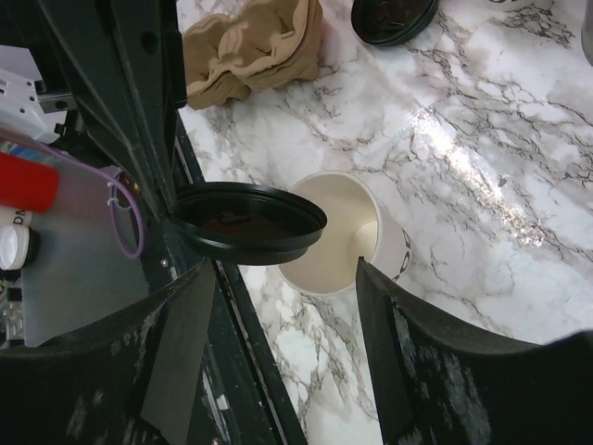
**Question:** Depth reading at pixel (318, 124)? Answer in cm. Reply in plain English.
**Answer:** The range from the camera to pixel (318, 124) is 41.4cm.

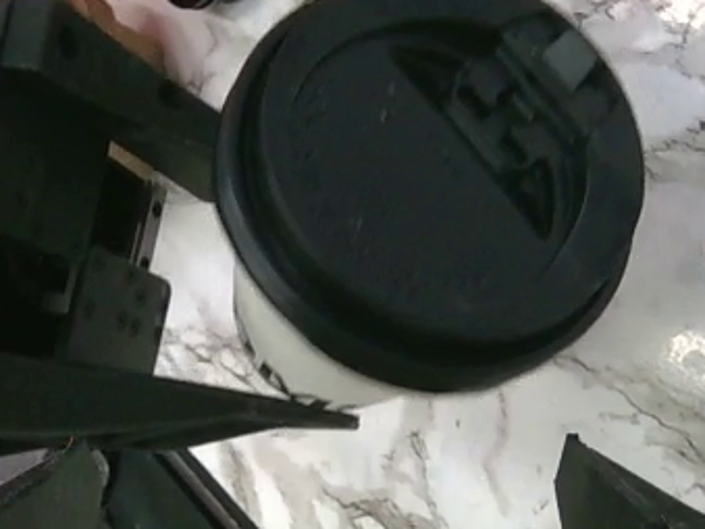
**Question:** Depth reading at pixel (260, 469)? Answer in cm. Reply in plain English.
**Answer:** The range from the camera to pixel (260, 469) is 46.6cm.

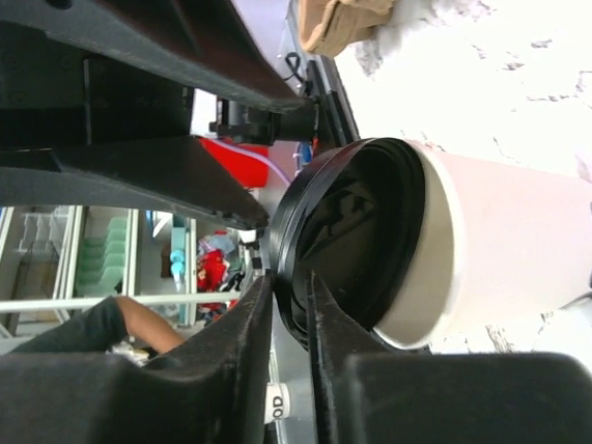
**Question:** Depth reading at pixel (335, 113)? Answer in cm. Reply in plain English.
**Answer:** The range from the camera to pixel (335, 113) is 51.8cm.

